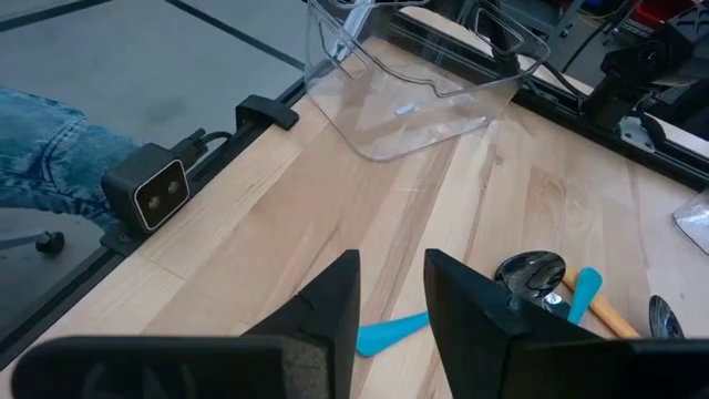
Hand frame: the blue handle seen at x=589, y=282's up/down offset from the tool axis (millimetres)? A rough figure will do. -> 131 millimeters down.
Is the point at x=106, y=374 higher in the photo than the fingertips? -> No.
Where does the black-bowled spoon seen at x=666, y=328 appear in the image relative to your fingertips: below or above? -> Below.
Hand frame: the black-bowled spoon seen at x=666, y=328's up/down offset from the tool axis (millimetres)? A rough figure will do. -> 157 millimeters down.
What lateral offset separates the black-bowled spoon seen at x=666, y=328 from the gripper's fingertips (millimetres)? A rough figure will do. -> 260 millimeters right.
